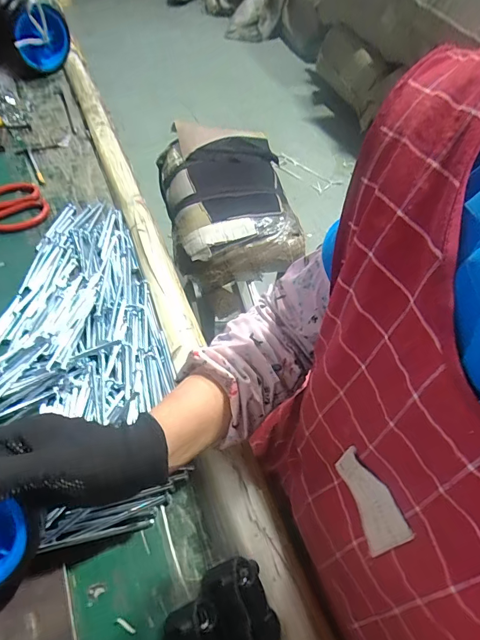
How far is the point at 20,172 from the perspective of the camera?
2.234 feet

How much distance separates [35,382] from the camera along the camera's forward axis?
17.13 inches

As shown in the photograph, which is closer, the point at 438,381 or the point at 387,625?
the point at 438,381

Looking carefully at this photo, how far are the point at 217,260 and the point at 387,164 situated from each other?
0.617 metres

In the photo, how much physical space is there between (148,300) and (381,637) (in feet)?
1.300

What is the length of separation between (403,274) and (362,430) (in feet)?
0.354

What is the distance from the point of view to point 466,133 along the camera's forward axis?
0.692 feet

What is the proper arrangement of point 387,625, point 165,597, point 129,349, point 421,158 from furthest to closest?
point 129,349 > point 165,597 > point 387,625 > point 421,158

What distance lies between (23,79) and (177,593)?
40.45 inches

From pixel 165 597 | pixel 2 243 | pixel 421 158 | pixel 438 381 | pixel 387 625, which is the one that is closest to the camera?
pixel 438 381

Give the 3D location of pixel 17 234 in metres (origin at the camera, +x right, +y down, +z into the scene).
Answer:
(-0.331, -0.126, 0.592)

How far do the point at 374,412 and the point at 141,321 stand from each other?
1.039ft

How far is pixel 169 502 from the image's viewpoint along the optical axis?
0.379 metres

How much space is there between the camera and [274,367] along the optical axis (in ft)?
1.254

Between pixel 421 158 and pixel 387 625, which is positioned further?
pixel 387 625

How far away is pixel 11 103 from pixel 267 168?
57.1cm

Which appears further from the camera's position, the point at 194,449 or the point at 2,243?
the point at 2,243

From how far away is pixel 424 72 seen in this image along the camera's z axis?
0.814ft

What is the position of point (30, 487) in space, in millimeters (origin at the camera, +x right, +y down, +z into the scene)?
(-136, 109, 259)

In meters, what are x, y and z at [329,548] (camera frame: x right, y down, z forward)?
(0.067, 0.172, 0.299)

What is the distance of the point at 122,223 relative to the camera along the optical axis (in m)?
0.600

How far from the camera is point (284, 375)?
0.388m

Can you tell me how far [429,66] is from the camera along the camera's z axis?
0.249m
